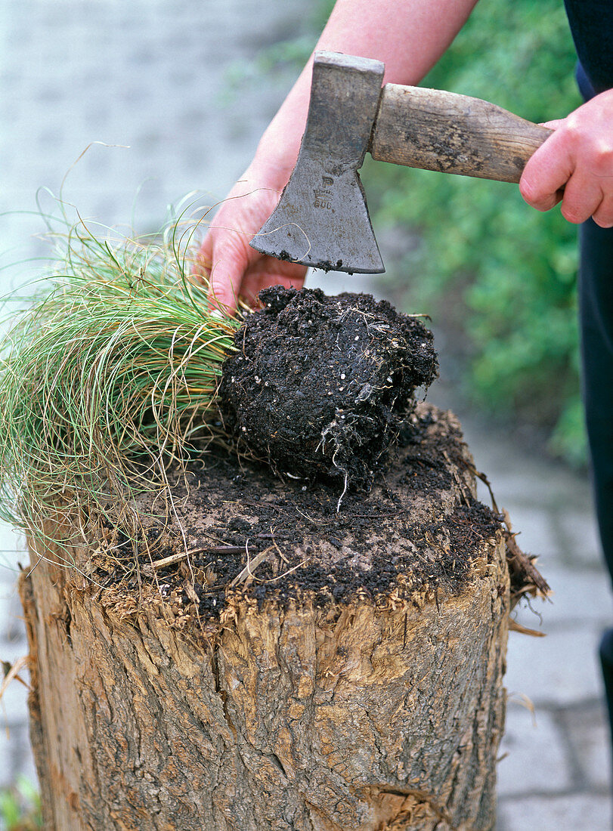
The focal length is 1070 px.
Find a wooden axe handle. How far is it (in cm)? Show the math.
Location: (453, 134)
Edge pixels: (376, 121), (537, 149)
Apparent span = √((537 − 376)² + (149 − 121)²) = 163 px
Actual span ≈ 11.9 cm
Depth = focal length × actual span ÷ apparent span = 1070 × 11.9 ÷ 163 = 78.1 cm
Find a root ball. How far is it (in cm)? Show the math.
Location: (323, 382)
Edge pixels: (225, 421), (431, 339)
Apparent span = √((431 − 225)² + (421 − 339)²) = 222 px
Actual span ≈ 16.2 cm
Depth = focal length × actual span ÷ apparent span = 1070 × 16.2 ÷ 222 = 78.1 cm
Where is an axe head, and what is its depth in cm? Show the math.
Location: (330, 174)
Edge pixels: (315, 267), (350, 57)
Apparent span = √((350 − 315)² + (267 − 57)²) = 213 px
Actual span ≈ 15.9 cm
Depth = focal length × actual span ÷ apparent span = 1070 × 15.9 ÷ 213 = 79.9 cm
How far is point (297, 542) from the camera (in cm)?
73.7
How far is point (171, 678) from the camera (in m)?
0.722
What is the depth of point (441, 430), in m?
0.887
